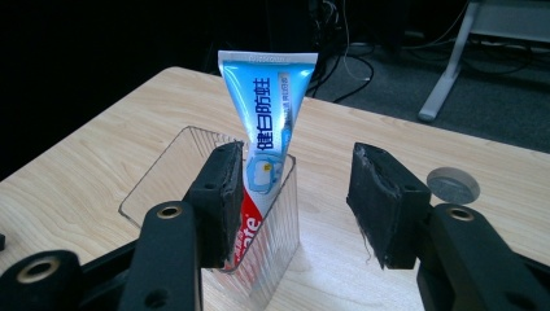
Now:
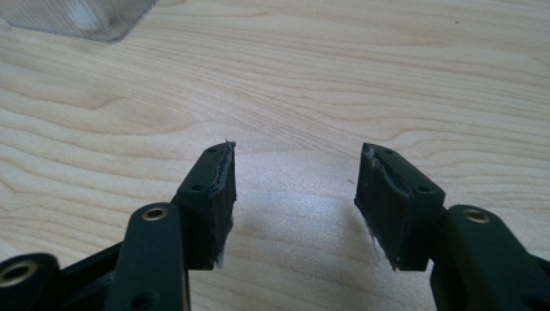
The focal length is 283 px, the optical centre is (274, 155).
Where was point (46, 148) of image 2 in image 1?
out of view
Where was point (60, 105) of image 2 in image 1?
out of view
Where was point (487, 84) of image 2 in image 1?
out of view
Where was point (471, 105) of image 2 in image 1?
out of view
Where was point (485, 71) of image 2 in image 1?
out of view
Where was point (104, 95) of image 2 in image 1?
out of view
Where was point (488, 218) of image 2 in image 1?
on the gripper
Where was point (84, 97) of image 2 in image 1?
out of view
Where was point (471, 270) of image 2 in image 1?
on the gripper
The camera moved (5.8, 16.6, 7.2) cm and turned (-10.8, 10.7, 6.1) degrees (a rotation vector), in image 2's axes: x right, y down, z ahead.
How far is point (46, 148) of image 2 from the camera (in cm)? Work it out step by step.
Same point in image 1: out of view, so can't triangulate
Depth ≈ 14.4 cm
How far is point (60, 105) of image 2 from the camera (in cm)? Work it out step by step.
Same point in image 1: out of view, so can't triangulate
Depth ≈ 15.9 cm
